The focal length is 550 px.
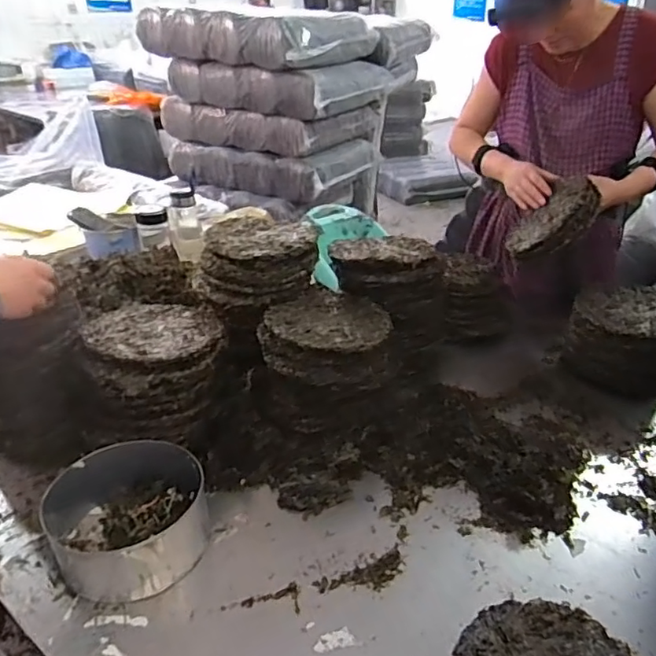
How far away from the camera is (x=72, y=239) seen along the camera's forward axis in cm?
168.5

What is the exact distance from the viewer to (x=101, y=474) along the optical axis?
0.811 meters

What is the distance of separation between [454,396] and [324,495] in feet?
1.178

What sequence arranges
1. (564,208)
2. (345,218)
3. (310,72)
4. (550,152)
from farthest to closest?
(310,72), (345,218), (550,152), (564,208)

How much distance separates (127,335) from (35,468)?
0.255 meters

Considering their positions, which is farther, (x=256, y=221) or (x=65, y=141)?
(x=65, y=141)

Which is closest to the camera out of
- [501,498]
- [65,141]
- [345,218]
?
[501,498]

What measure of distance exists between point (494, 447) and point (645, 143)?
3.029ft

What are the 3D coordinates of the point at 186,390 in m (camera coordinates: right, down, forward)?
(-0.206, 0.093, 0.836)

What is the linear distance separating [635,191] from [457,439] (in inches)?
32.03

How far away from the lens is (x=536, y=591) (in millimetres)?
689

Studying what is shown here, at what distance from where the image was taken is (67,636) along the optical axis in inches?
25.63

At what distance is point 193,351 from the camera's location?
2.789 ft

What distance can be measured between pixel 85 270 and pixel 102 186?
0.975 meters

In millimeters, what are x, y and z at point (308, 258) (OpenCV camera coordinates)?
(-33, -125, 1014)

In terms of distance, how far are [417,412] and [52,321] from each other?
1.989 feet

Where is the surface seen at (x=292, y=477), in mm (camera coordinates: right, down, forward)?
(-54, 234, 869)

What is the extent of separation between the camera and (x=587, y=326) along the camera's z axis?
3.482 ft

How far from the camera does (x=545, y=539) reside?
761 millimetres

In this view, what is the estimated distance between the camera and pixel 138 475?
2.706 feet

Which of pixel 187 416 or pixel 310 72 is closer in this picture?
pixel 187 416

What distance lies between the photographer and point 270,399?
0.982 metres

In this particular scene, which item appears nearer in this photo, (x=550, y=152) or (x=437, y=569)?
(x=437, y=569)
